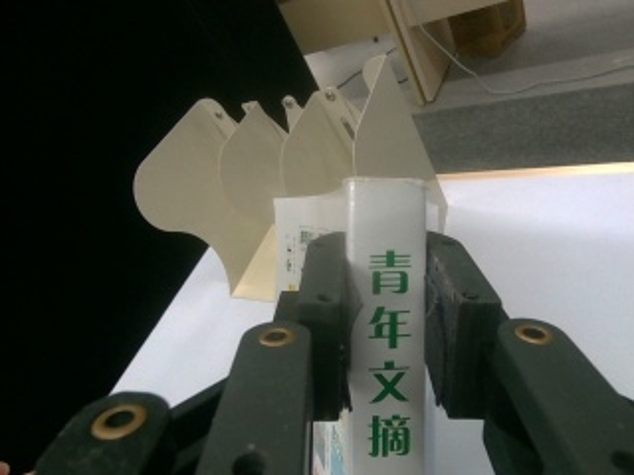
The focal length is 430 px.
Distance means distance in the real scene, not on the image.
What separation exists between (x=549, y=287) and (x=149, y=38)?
4.376 feet

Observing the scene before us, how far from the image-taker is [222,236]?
49.2 cm

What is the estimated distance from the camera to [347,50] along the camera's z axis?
2.497 meters

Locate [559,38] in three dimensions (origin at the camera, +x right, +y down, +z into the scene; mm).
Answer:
(956, -785, 1632)

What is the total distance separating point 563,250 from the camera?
13.14 inches

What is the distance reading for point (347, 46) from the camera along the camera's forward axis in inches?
99.40

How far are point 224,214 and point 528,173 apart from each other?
32.4 centimetres

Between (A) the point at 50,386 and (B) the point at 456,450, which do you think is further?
(A) the point at 50,386

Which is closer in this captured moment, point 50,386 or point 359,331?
point 359,331

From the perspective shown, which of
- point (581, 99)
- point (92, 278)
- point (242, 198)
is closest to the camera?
point (242, 198)

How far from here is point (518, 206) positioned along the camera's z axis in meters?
0.384

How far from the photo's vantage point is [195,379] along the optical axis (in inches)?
17.35

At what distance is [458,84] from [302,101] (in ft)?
2.224

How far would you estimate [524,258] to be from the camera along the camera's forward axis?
1.139 feet

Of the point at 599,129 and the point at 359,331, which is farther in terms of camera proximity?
the point at 599,129

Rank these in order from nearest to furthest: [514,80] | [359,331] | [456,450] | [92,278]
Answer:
[359,331], [456,450], [92,278], [514,80]

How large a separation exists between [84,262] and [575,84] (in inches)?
63.97

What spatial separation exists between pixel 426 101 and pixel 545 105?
0.479m

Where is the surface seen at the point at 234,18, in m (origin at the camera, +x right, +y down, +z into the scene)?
(-0.259, -0.696, 1.382)

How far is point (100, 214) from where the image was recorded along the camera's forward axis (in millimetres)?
1159

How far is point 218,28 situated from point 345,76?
103.1 centimetres

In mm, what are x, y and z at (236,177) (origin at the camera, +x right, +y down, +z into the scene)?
(-75, -57, 410)

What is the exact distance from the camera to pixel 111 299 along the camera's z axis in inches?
46.27
